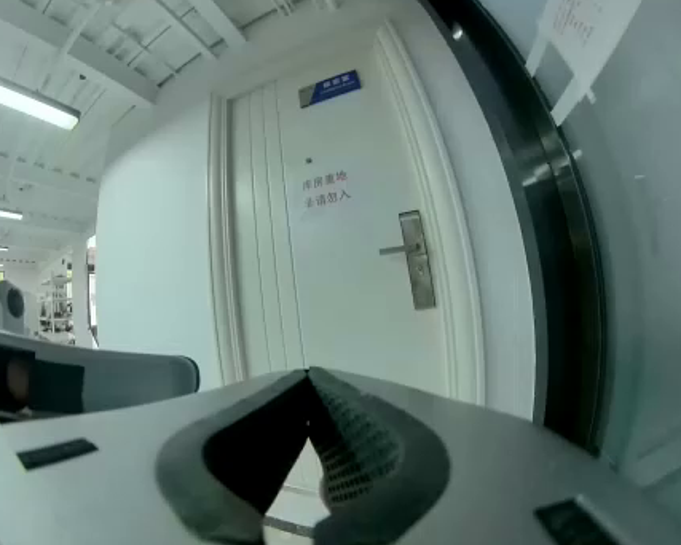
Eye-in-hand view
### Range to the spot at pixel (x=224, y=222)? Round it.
Close to 102 cm.

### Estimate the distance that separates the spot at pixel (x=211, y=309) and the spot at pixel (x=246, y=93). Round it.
Roughly 117 cm.

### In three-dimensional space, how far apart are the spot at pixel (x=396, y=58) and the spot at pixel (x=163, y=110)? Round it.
I'd say 160 cm.

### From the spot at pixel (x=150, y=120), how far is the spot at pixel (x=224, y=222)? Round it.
About 128 cm apart.

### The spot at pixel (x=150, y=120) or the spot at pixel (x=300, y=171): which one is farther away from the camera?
It would be the spot at pixel (x=150, y=120).

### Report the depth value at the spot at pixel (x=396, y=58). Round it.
It's 80 cm away.

